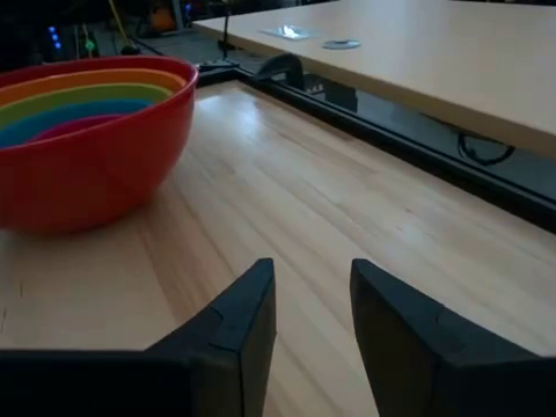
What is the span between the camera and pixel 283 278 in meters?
0.261

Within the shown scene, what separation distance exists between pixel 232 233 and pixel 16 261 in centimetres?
17.3

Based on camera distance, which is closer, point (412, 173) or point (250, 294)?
point (250, 294)

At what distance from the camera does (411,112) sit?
1.623 ft

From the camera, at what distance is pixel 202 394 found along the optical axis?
0.041 meters

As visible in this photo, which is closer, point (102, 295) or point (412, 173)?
point (102, 295)

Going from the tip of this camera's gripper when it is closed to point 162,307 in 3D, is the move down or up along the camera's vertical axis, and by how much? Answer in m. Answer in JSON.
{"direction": "down", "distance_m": 0.046}

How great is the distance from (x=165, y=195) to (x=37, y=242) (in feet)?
0.377

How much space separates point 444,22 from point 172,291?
2.804ft

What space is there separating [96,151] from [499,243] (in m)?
0.294

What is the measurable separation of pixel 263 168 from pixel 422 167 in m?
0.159

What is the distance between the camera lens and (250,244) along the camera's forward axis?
0.966 ft

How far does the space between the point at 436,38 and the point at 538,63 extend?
21.1 centimetres

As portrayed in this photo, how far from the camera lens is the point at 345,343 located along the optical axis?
215 millimetres

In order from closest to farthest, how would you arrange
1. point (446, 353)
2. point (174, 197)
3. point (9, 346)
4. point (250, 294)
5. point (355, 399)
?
point (446, 353)
point (250, 294)
point (355, 399)
point (9, 346)
point (174, 197)

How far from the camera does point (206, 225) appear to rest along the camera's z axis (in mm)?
319

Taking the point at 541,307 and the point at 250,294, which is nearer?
the point at 250,294

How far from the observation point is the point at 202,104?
580 millimetres

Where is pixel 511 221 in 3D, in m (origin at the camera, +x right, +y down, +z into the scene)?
(0.185, 0.011, 0.299)

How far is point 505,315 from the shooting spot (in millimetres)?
225

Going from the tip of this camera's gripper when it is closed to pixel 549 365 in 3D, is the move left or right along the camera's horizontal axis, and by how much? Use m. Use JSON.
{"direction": "right", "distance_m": 0.018}

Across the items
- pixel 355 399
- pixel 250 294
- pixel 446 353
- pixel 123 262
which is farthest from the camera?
pixel 123 262

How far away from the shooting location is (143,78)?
0.393 meters

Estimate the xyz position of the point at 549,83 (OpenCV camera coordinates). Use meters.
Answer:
(0.322, -0.148, 0.446)

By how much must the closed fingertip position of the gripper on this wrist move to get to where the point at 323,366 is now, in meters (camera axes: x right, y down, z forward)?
(0.015, 0.067, 0.095)

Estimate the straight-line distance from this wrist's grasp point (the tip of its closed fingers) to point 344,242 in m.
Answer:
0.184

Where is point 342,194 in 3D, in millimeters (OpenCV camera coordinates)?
(59, -13, 345)
